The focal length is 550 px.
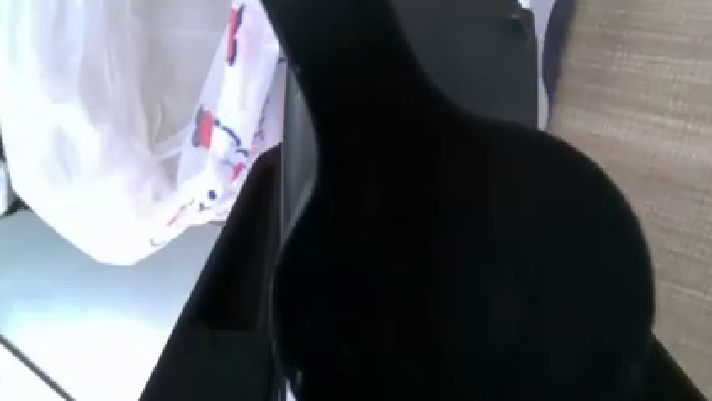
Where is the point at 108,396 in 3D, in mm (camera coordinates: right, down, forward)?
(-863, 683, 1883)

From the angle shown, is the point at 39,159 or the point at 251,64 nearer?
the point at 251,64

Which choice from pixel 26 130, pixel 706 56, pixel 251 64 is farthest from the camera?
pixel 26 130

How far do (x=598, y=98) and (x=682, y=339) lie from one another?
10.8 cm

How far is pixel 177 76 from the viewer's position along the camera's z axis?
379mm

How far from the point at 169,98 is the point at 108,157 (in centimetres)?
6.2

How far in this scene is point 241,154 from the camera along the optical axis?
0.913ft

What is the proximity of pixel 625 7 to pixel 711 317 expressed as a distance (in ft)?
0.434

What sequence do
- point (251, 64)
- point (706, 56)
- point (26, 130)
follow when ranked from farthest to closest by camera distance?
1. point (26, 130)
2. point (251, 64)
3. point (706, 56)

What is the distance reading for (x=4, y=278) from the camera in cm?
222.0

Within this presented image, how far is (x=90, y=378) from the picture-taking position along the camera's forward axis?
76.38 inches

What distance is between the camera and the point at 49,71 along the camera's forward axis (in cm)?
34.0

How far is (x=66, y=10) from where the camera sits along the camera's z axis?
33.9cm

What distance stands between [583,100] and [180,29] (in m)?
0.269

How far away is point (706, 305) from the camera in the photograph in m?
0.231

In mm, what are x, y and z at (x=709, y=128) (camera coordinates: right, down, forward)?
(139, -28, 220)

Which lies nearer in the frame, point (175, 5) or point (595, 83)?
point (595, 83)

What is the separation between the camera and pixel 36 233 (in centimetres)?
200.5

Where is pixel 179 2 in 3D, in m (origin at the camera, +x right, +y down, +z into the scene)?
(-0.122, -0.137, 0.371)

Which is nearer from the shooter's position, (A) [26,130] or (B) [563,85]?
(B) [563,85]

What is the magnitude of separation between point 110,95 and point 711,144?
1.123 feet

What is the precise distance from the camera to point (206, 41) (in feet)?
1.194

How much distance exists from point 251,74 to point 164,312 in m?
1.524
